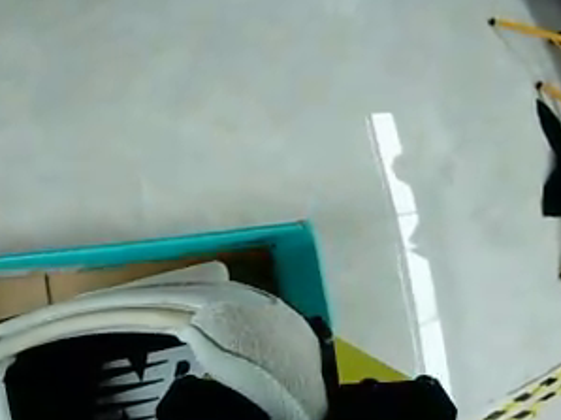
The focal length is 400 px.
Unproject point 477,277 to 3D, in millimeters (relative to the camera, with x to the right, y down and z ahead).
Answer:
(739, 262, 1362)

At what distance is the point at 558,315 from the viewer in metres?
1.421

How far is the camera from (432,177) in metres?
1.398

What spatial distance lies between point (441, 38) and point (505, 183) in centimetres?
70.1

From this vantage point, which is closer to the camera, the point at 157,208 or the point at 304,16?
the point at 157,208

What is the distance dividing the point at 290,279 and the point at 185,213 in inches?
34.44

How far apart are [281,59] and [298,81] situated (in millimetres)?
107

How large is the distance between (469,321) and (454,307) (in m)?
0.091

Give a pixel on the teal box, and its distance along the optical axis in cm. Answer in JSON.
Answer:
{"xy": [307, 266], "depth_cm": 31.3}

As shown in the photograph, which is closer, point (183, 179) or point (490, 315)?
point (183, 179)

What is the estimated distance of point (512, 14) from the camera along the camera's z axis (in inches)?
68.25

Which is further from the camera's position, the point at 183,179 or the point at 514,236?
the point at 514,236

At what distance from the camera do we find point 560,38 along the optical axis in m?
1.459

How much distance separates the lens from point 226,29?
52.75 inches

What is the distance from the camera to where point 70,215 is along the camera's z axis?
3.649 feet

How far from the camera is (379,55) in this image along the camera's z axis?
1457 mm

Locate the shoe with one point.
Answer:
[83,379]

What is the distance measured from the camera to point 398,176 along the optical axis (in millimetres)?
1368

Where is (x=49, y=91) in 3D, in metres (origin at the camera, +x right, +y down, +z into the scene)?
(-0.798, -0.397, 1.161)
